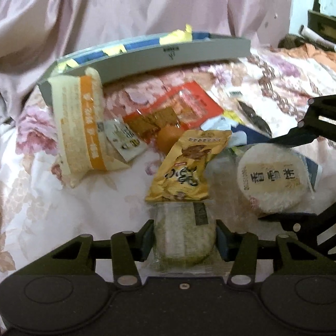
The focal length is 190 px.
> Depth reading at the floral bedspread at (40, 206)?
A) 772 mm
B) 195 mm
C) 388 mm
B
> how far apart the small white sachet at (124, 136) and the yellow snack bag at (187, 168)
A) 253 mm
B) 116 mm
B
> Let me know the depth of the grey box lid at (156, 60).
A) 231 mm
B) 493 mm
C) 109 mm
A
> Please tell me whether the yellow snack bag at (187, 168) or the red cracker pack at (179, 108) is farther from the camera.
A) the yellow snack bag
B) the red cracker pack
B
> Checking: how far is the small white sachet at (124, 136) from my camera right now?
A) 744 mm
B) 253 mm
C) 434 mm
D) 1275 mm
B
